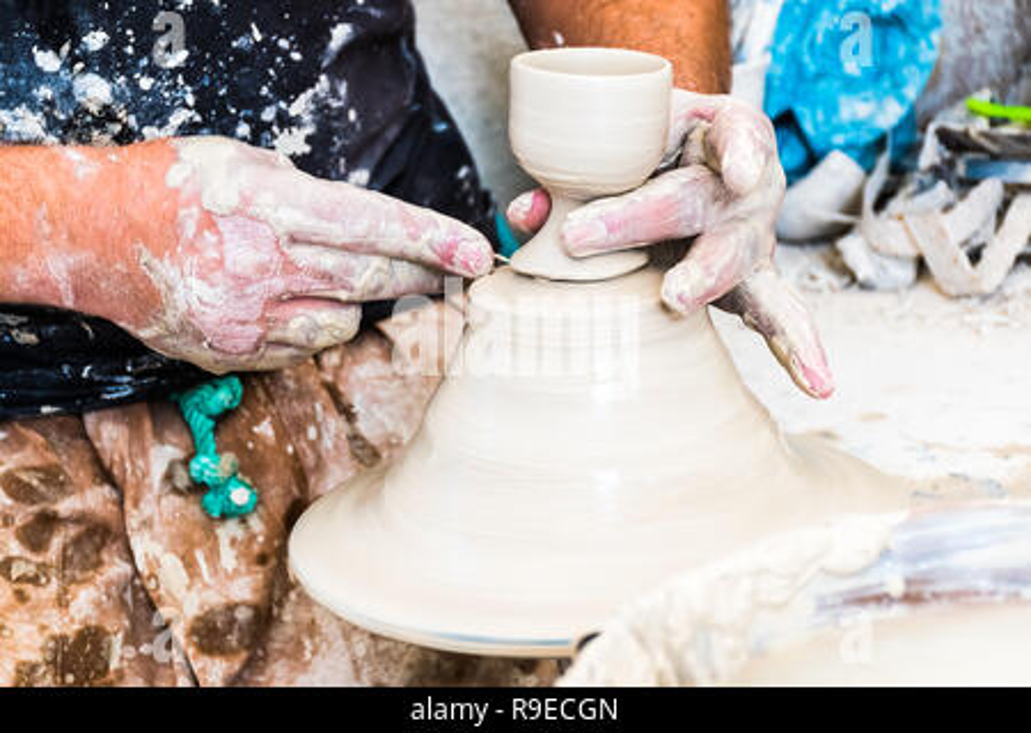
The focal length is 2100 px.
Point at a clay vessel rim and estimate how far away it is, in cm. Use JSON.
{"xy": [585, 53], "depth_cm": 99.3}
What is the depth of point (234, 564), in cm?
111.8
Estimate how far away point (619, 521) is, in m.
0.945
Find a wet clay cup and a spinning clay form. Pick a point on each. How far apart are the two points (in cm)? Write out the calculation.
Wet clay cup: at (585, 143), depth ~ 94.5 cm
Spinning clay form: at (569, 420), depth ~ 95.7 cm
Difference in the image plane ~ 12.5 cm
Depth difference = 95.7 - 94.5 = 1.2 cm
Total distance = sqrt(difference in the image plane**2 + depth difference**2) = sqrt(12.5**2 + 1.2**2) = 12.6 cm
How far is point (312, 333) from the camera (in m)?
1.029
